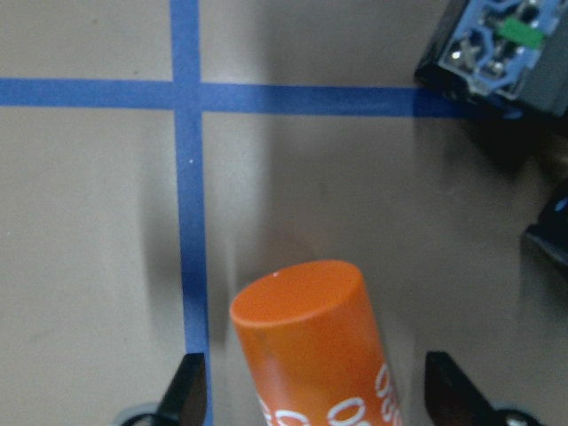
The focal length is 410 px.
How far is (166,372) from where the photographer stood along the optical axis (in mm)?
170

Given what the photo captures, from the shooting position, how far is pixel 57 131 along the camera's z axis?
14.8 cm

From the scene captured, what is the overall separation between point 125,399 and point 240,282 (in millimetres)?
74

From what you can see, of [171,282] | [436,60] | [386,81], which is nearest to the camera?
[436,60]

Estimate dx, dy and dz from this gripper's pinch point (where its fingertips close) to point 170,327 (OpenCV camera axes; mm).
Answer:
(-59, -12, 4)

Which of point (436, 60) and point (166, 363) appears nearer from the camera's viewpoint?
point (436, 60)

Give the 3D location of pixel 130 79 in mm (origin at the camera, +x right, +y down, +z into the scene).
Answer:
(-55, -46, 143)

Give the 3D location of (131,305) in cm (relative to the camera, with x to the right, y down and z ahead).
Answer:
(-6.2, 3.7, 16.3)

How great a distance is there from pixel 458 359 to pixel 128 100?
0.525ft

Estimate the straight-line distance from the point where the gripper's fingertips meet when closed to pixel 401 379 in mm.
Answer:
36

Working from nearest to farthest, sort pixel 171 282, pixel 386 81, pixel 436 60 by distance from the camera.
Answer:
pixel 436 60
pixel 386 81
pixel 171 282

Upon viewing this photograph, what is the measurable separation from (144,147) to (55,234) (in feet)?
0.163

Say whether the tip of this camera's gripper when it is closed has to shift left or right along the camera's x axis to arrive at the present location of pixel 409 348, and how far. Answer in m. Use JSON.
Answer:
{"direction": "right", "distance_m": 0.037}

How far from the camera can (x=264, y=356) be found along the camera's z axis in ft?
0.400

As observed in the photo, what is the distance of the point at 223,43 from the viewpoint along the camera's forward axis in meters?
0.139

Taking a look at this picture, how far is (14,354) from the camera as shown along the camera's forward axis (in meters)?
0.170

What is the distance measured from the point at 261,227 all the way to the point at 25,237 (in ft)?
0.300

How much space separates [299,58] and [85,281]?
11.8 cm

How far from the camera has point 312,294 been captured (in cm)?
12.7

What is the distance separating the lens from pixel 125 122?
0.481ft

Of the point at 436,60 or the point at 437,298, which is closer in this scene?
the point at 436,60

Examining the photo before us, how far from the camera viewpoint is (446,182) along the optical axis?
147mm

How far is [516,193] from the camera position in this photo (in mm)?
147

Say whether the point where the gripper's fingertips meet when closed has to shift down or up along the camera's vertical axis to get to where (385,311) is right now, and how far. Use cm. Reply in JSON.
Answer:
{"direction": "up", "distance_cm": 2.0}

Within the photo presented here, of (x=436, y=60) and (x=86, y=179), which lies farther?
(x=86, y=179)

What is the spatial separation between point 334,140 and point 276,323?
0.067 meters

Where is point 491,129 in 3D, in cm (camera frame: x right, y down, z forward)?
(7.1, -2.9, 14.2)
